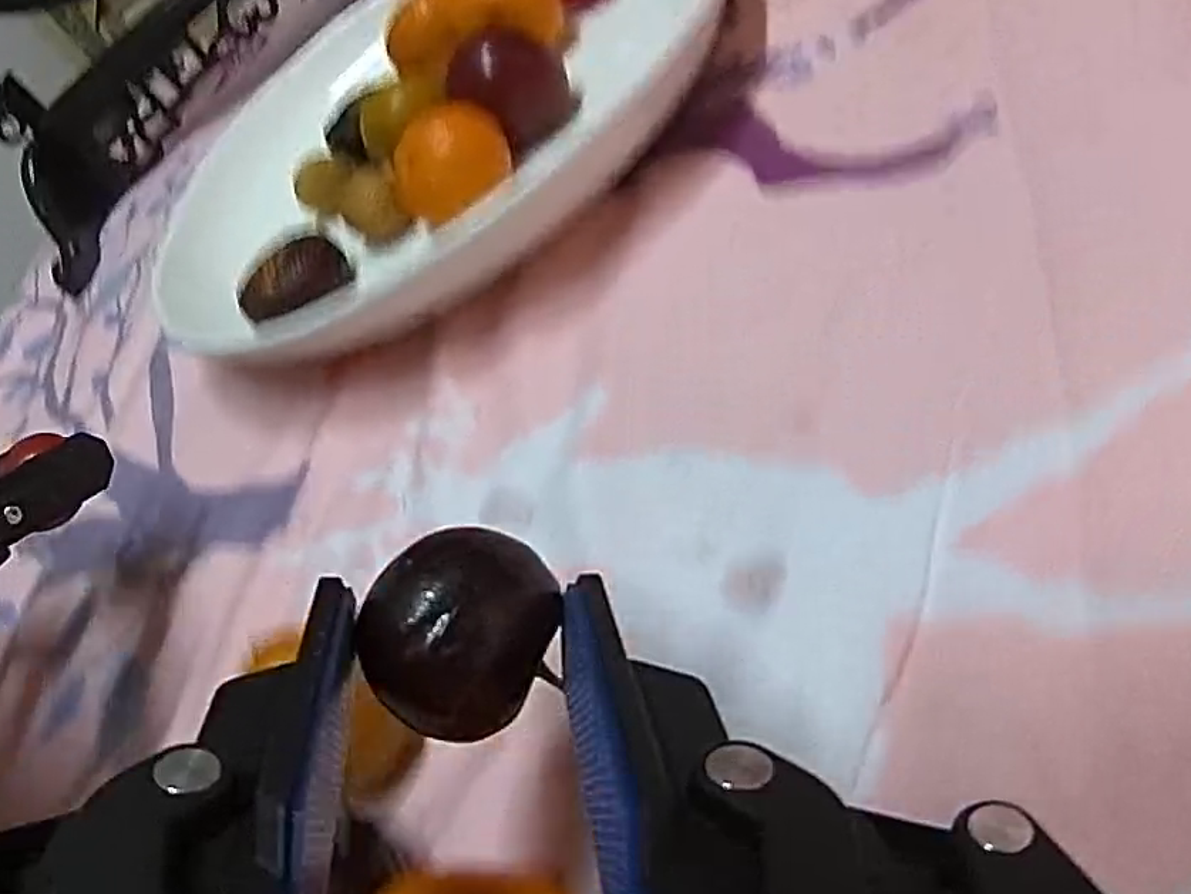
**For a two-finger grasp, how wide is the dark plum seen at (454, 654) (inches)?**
About 1.0 in

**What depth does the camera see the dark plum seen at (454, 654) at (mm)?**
About 112 mm

